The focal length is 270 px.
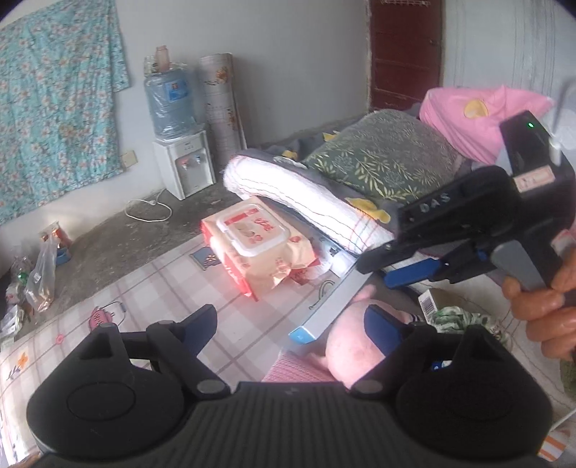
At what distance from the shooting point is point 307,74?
6.068ft

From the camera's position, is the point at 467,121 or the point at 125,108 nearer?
the point at 467,121

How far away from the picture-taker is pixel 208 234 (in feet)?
1.35

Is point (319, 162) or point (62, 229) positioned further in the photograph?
point (62, 229)

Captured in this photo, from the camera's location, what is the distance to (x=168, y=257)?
436 mm

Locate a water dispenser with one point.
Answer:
[184, 162]

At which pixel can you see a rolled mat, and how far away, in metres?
[220, 101], 1.403 metres

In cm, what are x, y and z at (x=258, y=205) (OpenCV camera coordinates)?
(-5.2, -6.6, 43.4)

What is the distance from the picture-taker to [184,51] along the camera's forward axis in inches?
47.05

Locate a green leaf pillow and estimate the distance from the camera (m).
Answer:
[382, 155], 0.433 m

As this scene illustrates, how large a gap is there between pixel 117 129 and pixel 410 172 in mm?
1535

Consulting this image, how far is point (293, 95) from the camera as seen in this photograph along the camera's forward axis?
1.88m

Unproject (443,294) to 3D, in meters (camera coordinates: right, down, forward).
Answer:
(0.167, 0.053, 0.257)

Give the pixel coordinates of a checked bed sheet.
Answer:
[173, 288]

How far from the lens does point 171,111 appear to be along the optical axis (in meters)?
1.18

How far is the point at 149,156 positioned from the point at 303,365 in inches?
63.68

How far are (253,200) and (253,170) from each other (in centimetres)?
5.3

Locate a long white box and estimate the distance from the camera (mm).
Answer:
(324,306), 263 mm

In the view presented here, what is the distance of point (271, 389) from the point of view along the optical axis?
5.9 centimetres

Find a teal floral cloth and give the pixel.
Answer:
[54, 108]

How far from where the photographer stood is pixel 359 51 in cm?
205.6

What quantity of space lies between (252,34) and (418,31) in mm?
1530

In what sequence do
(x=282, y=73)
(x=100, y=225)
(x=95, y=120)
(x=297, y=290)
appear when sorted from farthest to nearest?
(x=282, y=73) > (x=100, y=225) > (x=95, y=120) > (x=297, y=290)
